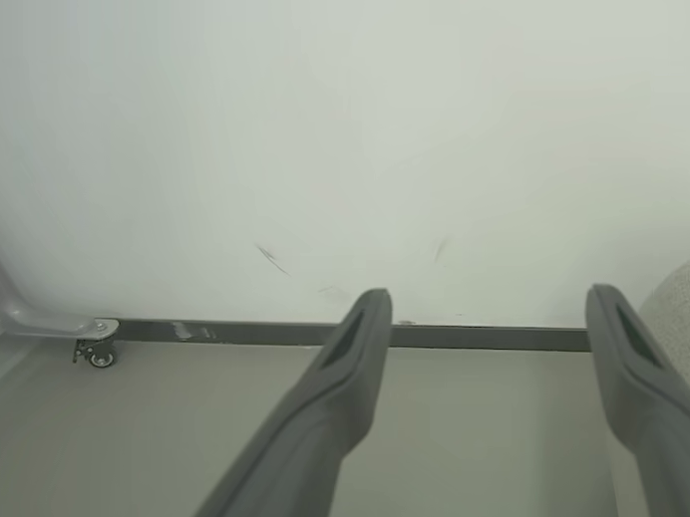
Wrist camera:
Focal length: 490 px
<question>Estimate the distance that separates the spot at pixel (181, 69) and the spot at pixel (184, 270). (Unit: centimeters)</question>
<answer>Approx. 30.8cm.</answer>
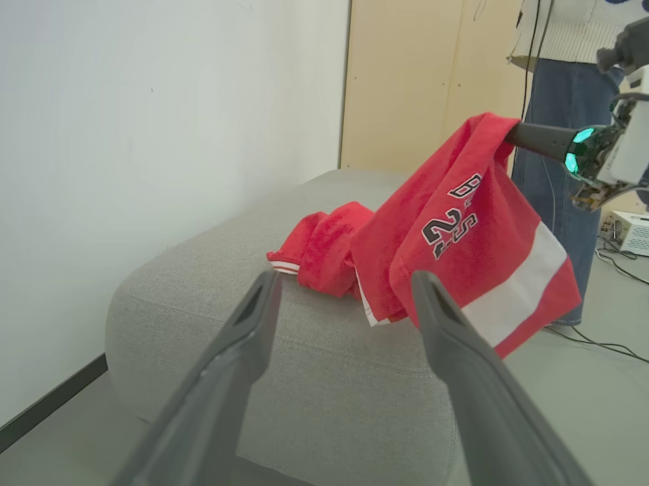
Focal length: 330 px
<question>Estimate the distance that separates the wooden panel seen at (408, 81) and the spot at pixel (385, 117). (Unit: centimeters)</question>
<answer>Approx. 19.6cm.</answer>
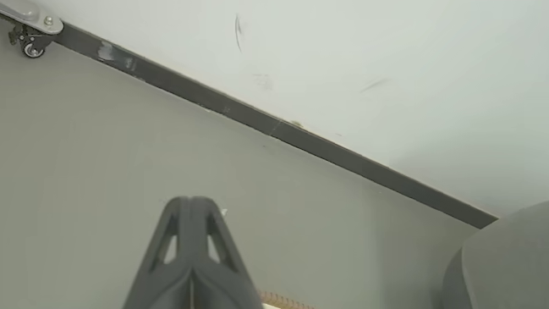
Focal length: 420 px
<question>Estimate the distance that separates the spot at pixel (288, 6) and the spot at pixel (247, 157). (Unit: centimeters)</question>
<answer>Approx. 27.3cm.</answer>
